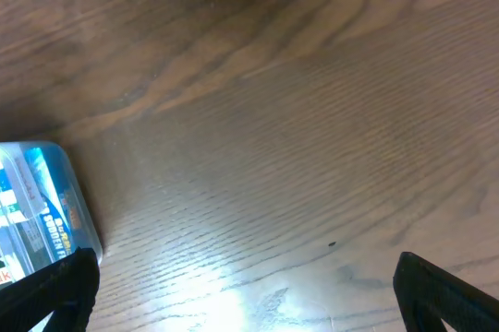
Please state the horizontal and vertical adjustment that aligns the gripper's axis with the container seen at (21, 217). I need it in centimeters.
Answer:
14.7 centimeters left / 4.1 centimeters down.
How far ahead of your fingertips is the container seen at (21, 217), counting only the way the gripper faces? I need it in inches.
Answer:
About 3.5 inches.
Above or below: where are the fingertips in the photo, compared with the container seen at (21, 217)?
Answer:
Below.
